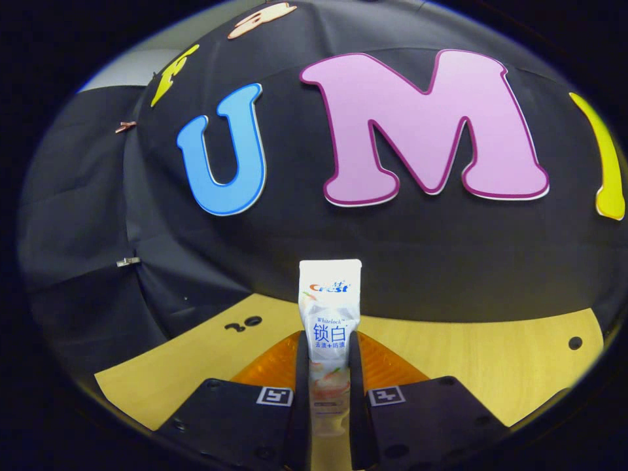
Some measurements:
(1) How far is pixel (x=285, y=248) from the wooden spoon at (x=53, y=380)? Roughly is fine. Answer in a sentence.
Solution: I don't see the wooden spoon anywhere in the frame.
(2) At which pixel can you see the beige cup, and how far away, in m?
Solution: I'd need a view that shows the beige cup, and this one doesn't.
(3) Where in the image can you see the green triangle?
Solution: I can't answer that: there isn't a green triangle in the photo.
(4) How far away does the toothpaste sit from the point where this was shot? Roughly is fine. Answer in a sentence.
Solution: The toothpaste sits about 0.12 meters away.
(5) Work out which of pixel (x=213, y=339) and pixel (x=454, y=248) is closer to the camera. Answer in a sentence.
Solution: Pixel (x=454, y=248) is the nearer one.
